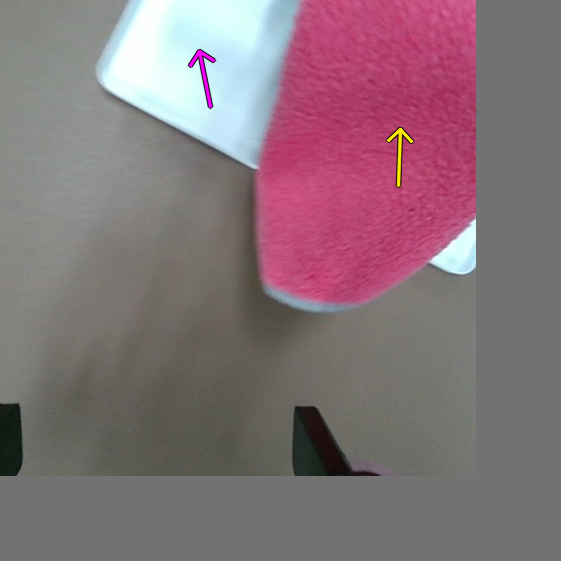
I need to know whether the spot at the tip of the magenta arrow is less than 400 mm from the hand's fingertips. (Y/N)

Y

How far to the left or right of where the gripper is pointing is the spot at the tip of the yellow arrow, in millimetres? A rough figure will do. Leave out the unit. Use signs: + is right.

84

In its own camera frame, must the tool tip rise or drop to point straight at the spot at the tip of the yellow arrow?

up

